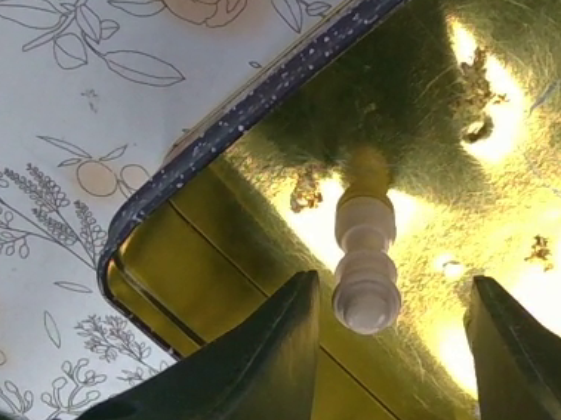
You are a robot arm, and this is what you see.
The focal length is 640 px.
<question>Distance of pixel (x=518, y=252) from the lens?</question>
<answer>18.4 cm</answer>
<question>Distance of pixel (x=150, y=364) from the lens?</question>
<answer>22.3 cm</answer>
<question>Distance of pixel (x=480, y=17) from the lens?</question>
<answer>15.6 cm</answer>
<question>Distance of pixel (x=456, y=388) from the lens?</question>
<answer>21.0 cm</answer>
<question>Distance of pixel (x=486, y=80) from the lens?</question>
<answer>16.3 cm</answer>
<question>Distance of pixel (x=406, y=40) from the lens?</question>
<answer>16.1 cm</answer>
